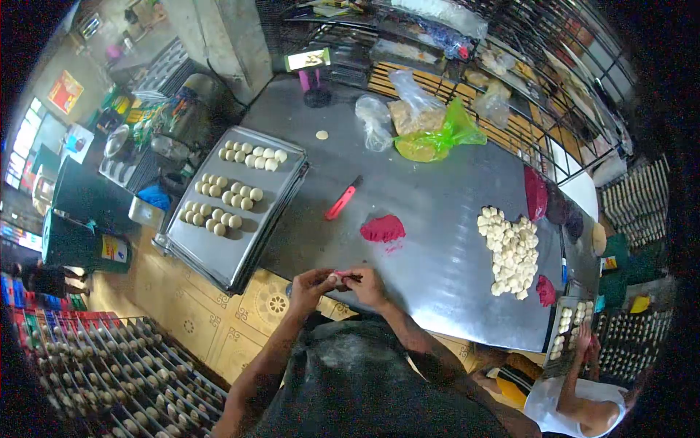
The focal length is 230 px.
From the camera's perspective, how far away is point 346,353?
14.90 inches

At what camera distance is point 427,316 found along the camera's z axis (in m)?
0.620

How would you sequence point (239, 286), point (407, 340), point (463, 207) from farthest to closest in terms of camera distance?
point (463, 207)
point (239, 286)
point (407, 340)

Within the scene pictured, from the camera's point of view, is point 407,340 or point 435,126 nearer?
point 407,340

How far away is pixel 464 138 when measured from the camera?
67.4cm

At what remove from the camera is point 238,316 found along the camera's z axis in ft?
4.373

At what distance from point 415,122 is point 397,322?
640mm

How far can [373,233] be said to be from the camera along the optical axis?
2.247 ft

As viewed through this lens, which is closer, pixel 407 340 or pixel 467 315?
pixel 407 340

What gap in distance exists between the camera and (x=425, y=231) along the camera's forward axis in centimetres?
68.6

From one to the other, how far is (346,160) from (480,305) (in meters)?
0.682

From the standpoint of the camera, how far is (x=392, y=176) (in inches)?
28.54

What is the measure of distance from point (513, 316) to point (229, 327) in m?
1.631

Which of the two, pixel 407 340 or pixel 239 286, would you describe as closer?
pixel 407 340

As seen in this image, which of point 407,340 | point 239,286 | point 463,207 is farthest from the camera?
point 463,207

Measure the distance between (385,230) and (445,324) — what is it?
1.200 feet

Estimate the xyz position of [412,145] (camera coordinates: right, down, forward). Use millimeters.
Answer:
(238, -257, 686)

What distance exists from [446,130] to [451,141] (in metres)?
0.045

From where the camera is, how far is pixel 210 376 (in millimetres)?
1148

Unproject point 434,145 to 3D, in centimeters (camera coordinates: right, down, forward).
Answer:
(31.5, -25.9, 67.8)

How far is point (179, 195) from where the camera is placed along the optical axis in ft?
2.398

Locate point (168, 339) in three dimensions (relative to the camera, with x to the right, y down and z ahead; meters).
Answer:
(-1.388, 0.939, 1.218)

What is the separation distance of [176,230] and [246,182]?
0.952 feet
